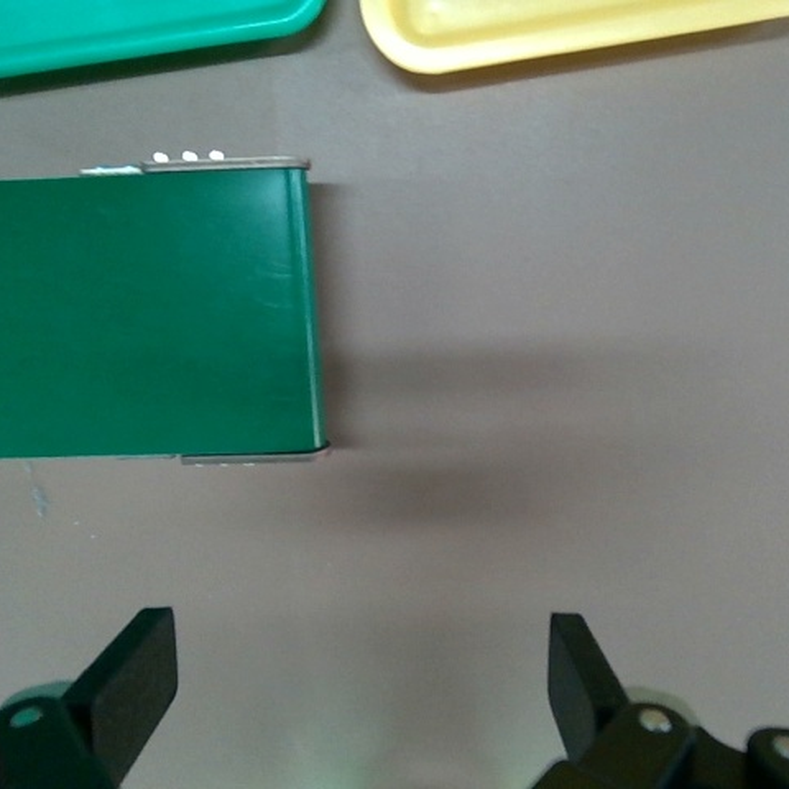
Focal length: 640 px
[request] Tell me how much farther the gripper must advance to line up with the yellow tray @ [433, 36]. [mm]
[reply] 212 mm
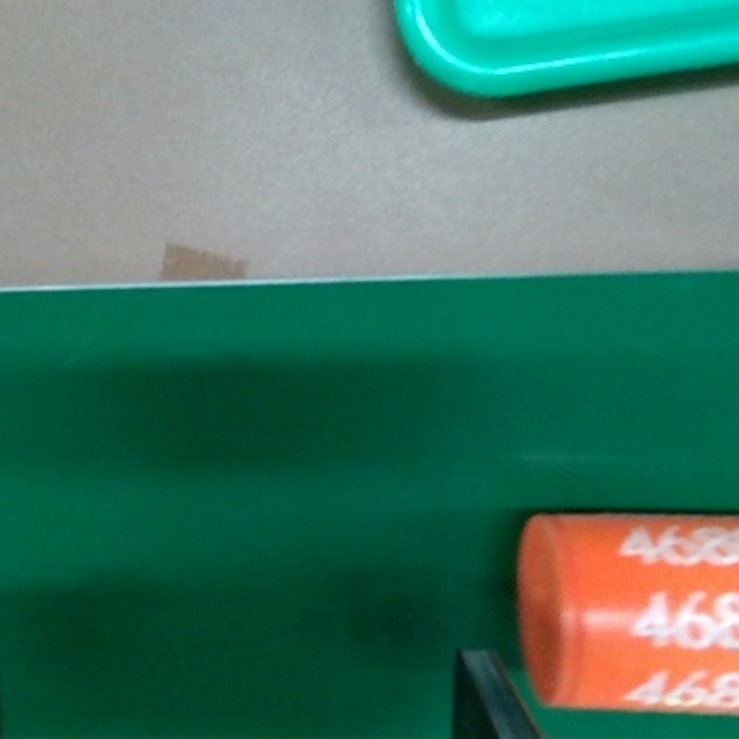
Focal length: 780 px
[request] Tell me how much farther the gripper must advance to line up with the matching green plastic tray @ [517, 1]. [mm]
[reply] 106 mm
